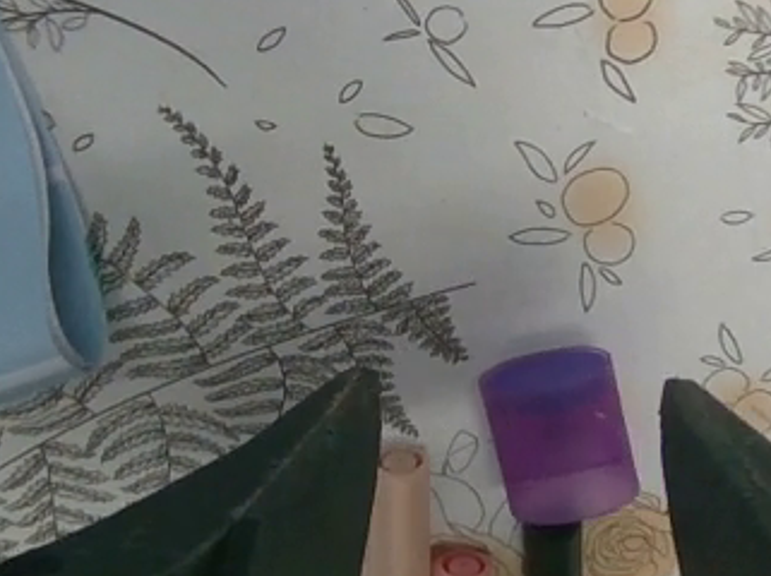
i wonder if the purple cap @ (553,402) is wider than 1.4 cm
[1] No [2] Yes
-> [2] Yes
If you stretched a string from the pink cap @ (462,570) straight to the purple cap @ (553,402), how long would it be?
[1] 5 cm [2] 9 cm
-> [1] 5 cm
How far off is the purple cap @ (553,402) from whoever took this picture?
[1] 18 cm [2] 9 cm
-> [1] 18 cm
